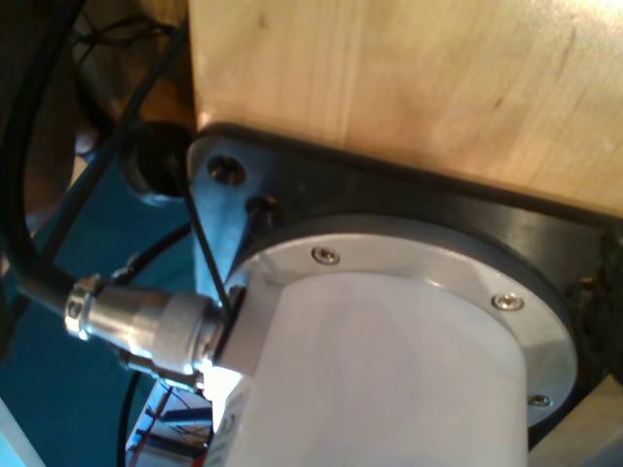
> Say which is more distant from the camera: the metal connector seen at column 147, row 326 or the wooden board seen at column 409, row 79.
the metal connector
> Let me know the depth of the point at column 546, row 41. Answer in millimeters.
approx. 124 millimeters
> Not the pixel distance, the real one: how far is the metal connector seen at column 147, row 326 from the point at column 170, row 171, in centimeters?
approx. 5 centimeters
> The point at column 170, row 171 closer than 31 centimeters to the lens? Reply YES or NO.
YES
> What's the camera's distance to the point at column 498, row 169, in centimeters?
approx. 15 centimeters
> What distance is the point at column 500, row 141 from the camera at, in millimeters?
approx. 144 millimeters
